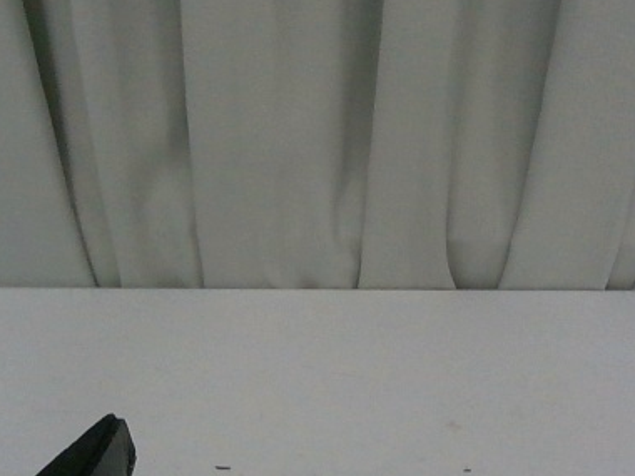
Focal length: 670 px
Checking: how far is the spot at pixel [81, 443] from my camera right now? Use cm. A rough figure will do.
Roughly 9cm.
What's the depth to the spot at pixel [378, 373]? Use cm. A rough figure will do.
Around 51cm.
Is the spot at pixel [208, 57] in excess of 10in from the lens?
yes
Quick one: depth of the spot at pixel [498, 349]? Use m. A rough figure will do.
Close to 0.54m.
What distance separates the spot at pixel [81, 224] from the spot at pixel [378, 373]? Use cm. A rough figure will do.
Just about 30cm.
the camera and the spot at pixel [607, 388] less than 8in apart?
no
